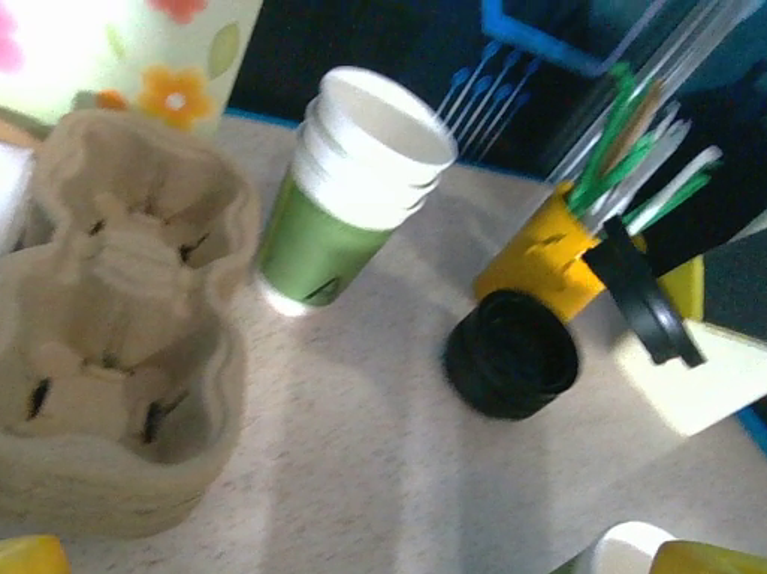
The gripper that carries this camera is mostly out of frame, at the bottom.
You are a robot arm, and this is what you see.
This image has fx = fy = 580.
What's the distance from the claw tips to the black lid at (613, 260)? Answer in a sentence.
That's about 247 millimeters.
What's the distance from the claw tips to the cup at (541, 265)? Answer in a sentence.
That's about 430 millimeters.
